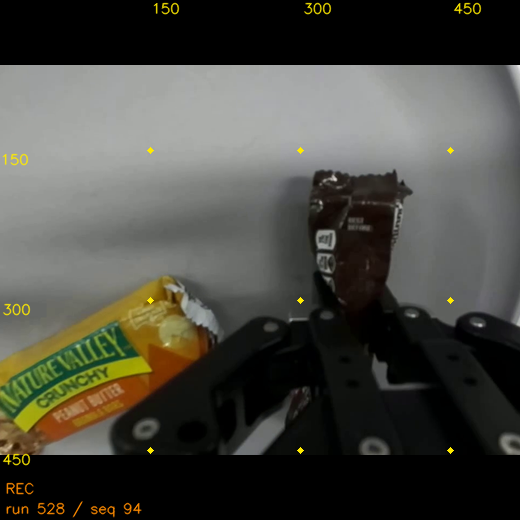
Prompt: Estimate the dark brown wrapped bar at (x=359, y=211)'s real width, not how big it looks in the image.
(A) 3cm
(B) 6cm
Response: A

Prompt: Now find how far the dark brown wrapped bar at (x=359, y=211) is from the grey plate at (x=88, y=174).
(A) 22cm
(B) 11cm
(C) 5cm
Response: B

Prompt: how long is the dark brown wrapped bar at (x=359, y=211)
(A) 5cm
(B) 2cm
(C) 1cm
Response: A

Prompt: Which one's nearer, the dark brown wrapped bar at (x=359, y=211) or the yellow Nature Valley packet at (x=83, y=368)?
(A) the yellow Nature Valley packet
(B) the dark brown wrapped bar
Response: B

